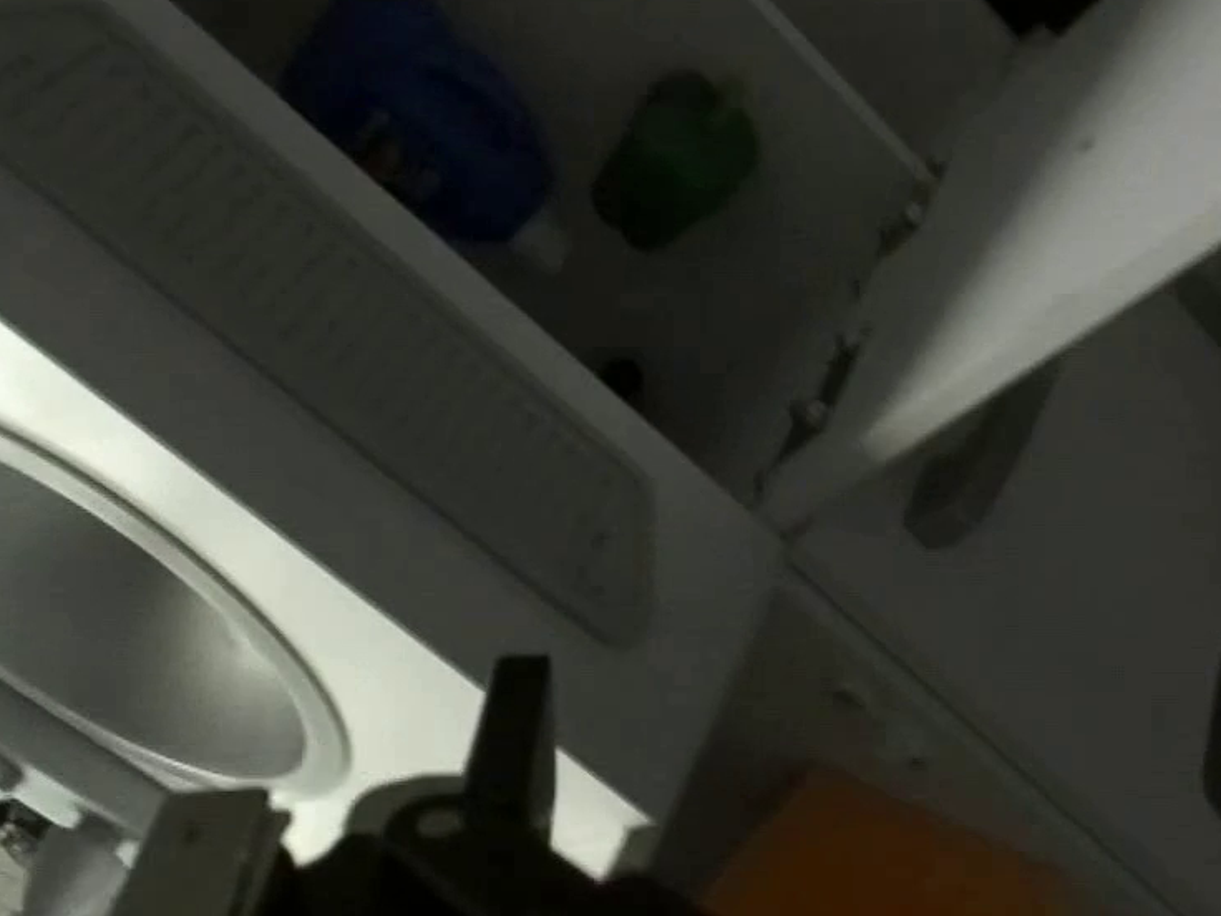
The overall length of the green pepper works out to 66 mm.
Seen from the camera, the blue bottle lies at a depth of 444 mm.
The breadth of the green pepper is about 46 mm.
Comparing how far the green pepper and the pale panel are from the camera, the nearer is the pale panel.
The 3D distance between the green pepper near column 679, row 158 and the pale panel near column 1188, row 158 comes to 220 mm.
